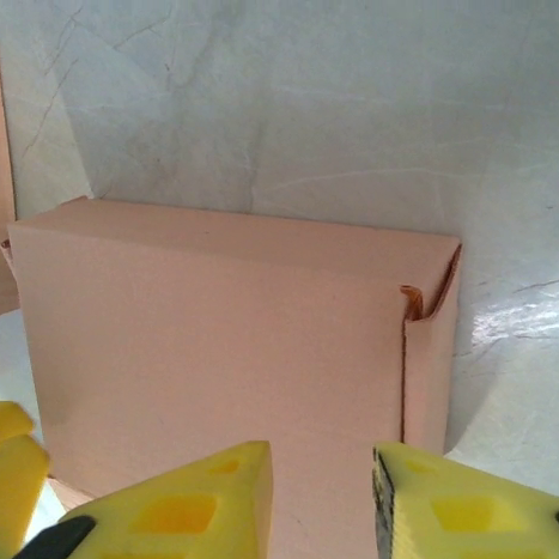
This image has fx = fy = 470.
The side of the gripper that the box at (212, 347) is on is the left.
